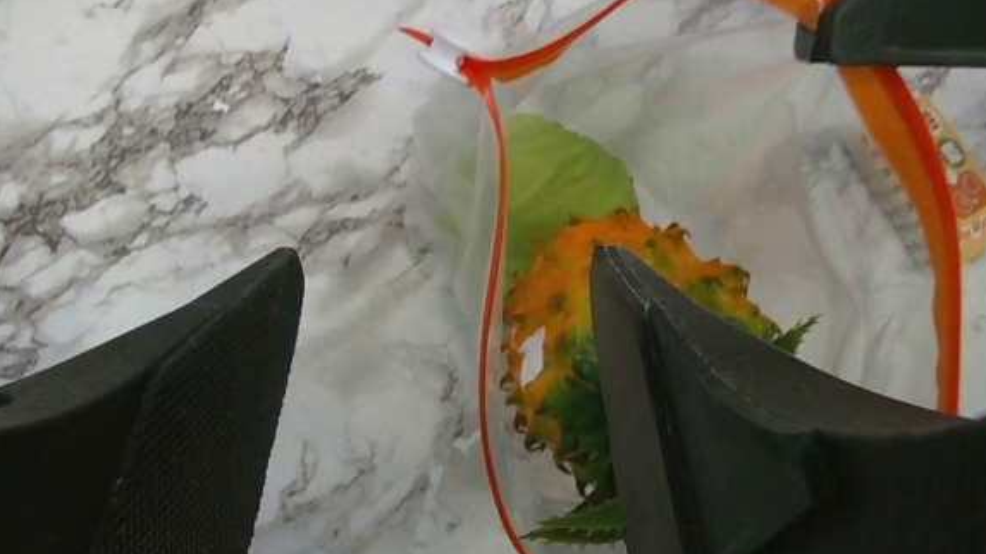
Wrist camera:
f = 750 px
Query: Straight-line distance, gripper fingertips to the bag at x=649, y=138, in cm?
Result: 33.4
